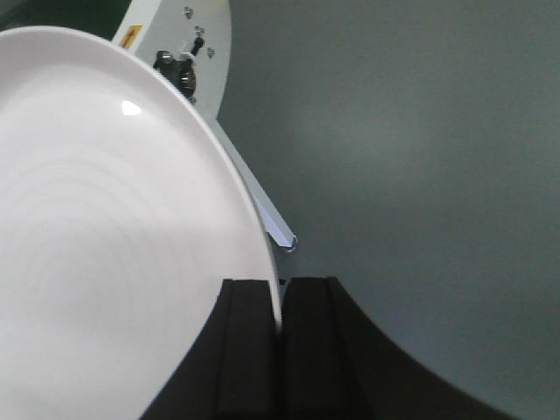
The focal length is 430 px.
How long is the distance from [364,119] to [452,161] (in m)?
0.25

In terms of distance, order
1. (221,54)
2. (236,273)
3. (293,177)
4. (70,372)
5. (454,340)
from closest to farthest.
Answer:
(236,273) → (70,372) → (221,54) → (454,340) → (293,177)

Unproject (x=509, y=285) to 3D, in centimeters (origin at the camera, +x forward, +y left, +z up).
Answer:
(110.5, -57.4, -18.8)

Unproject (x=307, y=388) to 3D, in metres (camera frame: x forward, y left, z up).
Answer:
(0.080, -0.005, -0.032)

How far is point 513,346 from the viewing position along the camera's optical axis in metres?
1.05

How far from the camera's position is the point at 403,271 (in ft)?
3.95

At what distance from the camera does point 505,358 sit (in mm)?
1033

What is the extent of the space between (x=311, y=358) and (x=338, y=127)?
45.34 inches

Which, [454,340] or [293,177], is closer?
[454,340]

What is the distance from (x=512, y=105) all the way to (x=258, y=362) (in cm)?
119.4

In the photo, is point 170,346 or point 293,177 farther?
point 293,177

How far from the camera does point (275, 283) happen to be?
12.1cm

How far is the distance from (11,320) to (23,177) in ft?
0.19

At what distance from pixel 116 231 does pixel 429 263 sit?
114.0 cm

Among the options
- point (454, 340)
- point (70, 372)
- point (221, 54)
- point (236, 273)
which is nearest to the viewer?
point (236, 273)

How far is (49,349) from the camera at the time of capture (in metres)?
0.17

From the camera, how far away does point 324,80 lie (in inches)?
48.24

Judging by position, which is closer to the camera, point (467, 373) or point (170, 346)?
point (170, 346)

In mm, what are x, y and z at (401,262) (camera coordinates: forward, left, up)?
(1208, -334, -145)

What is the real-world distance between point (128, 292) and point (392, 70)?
1157 millimetres

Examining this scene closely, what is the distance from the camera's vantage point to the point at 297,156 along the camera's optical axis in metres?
1.27

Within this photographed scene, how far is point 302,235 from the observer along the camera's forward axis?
121.8 cm

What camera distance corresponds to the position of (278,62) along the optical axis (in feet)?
4.18
